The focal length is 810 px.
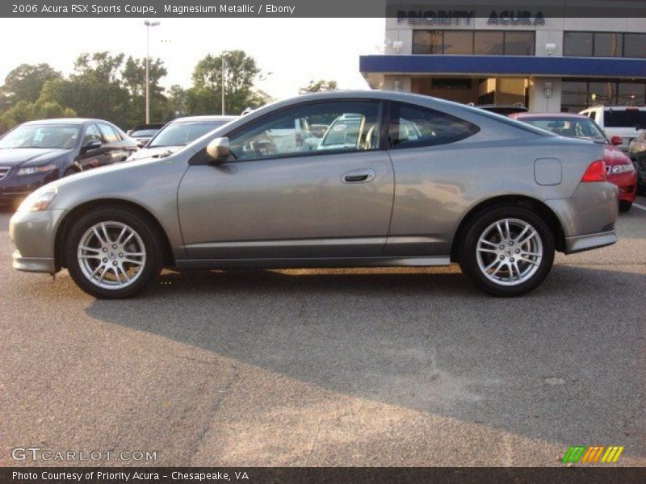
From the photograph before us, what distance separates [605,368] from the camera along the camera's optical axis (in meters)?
4.52

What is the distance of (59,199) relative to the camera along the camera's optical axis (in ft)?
20.1

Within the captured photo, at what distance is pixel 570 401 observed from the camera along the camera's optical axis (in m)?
4.02

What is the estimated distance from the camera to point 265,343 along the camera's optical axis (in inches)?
199

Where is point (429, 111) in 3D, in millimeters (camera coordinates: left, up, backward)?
(-834, 1017, -6285)

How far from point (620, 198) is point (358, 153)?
21.7 feet

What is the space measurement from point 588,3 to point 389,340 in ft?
130

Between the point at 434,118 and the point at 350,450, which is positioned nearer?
the point at 350,450

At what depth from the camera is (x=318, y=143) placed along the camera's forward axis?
616 cm

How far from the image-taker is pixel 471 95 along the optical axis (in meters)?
47.1

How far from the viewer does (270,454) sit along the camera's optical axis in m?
3.43

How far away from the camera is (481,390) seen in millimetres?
4176

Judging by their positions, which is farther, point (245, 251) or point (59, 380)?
point (245, 251)

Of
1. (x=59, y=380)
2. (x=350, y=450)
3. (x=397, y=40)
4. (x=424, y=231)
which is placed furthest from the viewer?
(x=397, y=40)

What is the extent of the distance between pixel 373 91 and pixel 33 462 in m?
4.04

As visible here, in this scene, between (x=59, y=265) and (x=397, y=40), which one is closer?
(x=59, y=265)

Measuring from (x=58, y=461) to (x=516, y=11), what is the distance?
40.5 m

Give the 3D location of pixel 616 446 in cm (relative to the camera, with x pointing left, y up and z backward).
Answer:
(-127, -89, -350)

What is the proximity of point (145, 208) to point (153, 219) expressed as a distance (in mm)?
129

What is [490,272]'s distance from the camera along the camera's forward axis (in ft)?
20.2

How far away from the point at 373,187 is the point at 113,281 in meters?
2.12

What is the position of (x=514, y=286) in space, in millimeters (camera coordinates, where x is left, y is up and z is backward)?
(-1461, -341, -6141)

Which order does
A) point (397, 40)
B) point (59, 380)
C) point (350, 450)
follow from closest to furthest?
point (350, 450), point (59, 380), point (397, 40)
